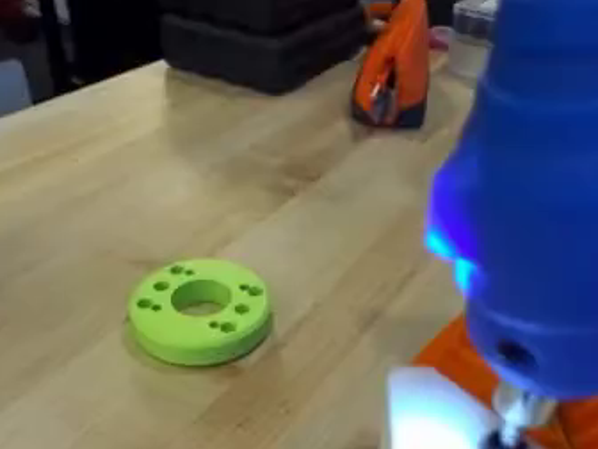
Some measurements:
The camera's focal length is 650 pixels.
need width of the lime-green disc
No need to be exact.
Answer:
Somewhere near 9 cm.
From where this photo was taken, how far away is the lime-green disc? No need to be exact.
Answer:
The depth is 43 cm.
